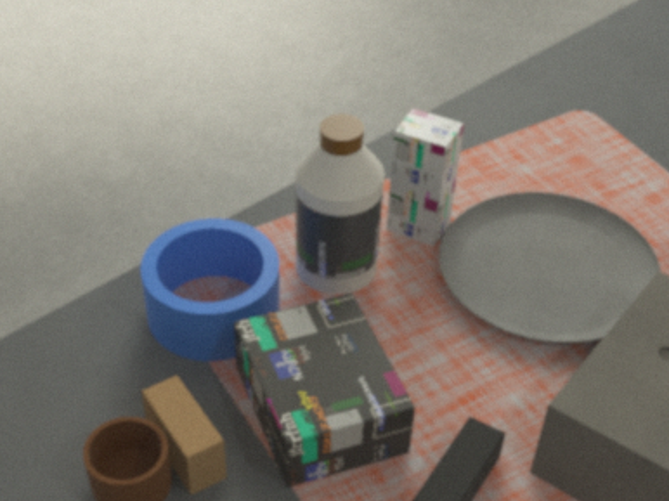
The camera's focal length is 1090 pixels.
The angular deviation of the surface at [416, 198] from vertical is 0°.
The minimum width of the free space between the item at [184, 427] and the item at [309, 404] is 0.034 m.
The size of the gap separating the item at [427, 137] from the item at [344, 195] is 0.025 m.
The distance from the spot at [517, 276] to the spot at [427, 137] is 0.126 m.
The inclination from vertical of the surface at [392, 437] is 0°.
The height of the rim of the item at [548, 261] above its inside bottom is 0.009 m.
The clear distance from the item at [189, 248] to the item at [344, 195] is 0.024 m.
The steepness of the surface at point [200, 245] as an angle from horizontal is 90°.
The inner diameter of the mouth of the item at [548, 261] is 0.161 m.
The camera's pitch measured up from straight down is 48°.
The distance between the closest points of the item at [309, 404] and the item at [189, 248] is 0.010 m.
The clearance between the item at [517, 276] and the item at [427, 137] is 0.005 m.
